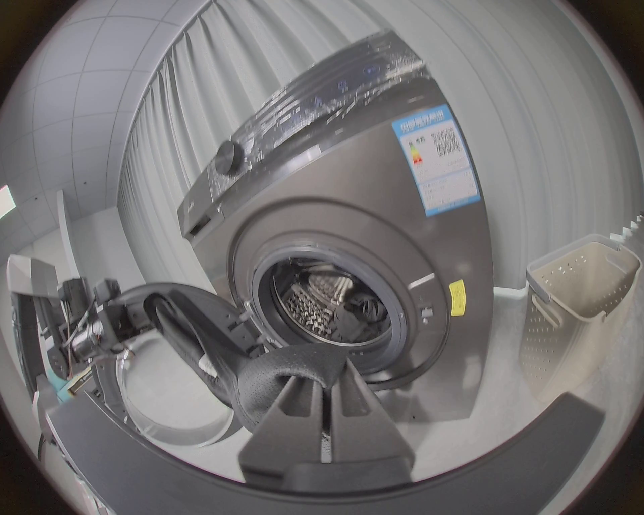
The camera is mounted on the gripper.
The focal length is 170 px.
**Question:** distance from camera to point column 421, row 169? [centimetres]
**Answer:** about 15.8 centimetres

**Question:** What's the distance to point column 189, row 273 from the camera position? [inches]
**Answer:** about 59.4 inches

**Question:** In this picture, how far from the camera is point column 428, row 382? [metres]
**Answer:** about 0.266 metres

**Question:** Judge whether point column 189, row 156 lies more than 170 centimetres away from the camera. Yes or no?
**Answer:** no

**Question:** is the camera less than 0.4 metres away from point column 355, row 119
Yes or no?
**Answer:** yes

